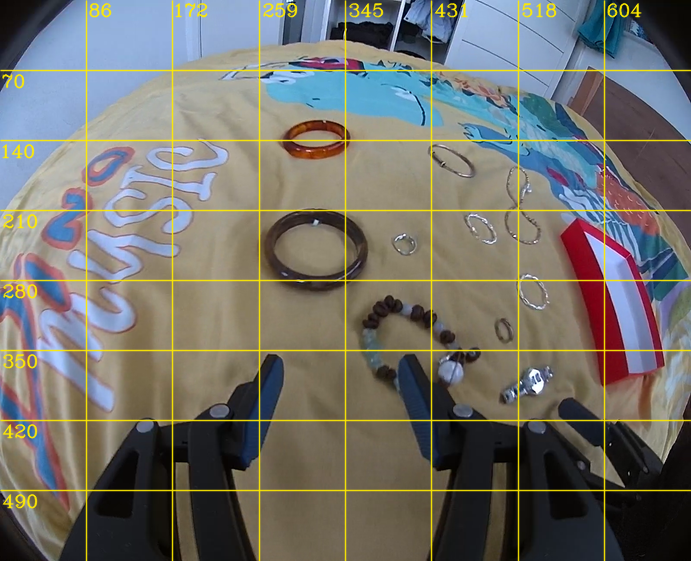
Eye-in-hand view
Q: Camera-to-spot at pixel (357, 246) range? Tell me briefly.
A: Roughly 194 mm.
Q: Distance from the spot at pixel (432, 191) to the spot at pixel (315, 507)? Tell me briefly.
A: ~281 mm
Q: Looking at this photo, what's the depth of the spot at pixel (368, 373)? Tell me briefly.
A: Maybe 145 mm.
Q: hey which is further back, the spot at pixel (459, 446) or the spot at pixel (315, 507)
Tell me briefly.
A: Probably the spot at pixel (315, 507).
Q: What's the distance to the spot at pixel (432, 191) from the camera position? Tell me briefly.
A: Depth: 250 mm.
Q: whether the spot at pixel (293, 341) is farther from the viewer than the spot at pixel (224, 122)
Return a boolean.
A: False
